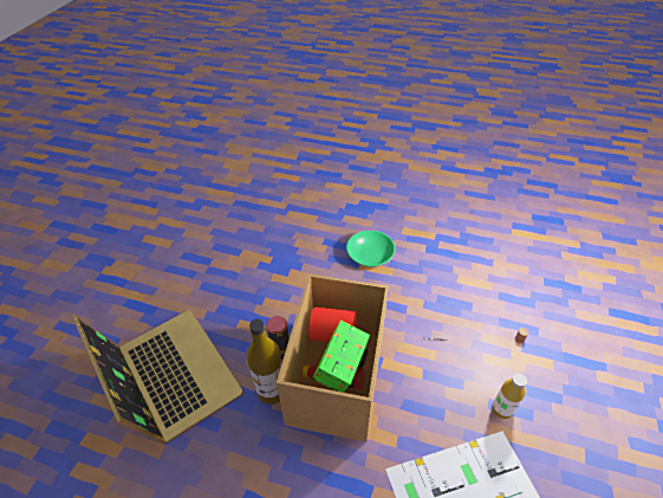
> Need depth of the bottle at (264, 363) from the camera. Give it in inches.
about 40.9in
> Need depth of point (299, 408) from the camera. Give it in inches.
about 41.5in
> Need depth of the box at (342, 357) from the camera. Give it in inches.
about 40.3in
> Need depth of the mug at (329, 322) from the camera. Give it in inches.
about 44.6in
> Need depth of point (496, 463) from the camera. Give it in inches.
about 42.6in
